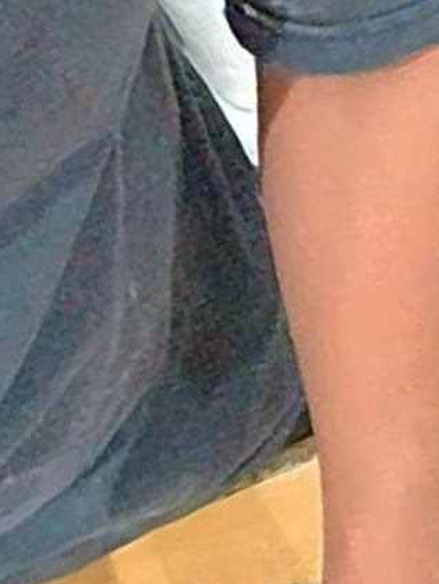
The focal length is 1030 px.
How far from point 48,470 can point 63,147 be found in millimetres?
145

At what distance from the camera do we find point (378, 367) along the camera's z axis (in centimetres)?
39.2

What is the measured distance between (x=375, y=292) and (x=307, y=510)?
0.238 meters

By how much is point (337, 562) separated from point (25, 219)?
0.242 meters

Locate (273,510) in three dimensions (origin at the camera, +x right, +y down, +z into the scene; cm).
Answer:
(3.0, 12.1, 58.5)

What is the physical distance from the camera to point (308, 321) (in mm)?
412

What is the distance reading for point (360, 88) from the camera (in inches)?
13.83

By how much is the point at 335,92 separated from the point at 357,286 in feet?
0.235

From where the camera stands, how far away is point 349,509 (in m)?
0.430

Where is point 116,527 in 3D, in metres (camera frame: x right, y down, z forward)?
(-0.047, 0.106, 0.471)

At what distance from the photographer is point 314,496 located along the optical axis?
1.926 feet

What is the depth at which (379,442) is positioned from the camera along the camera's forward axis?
1.326ft

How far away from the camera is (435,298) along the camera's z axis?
1.261 feet

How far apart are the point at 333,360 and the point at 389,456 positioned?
42mm

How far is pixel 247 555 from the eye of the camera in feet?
1.890

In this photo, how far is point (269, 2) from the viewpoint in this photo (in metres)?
0.317

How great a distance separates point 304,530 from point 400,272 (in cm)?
24.7

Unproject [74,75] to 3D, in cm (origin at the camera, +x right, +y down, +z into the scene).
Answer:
(-3.4, -5.1, 23.9)
